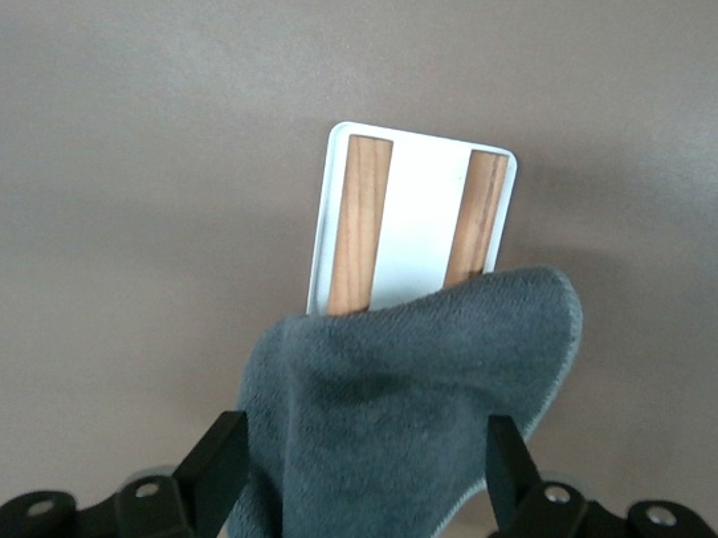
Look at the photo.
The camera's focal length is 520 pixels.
What is the depth gap between the gripper fingertips and the cloth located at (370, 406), along the approach direction only? Answer: 1.2 inches.
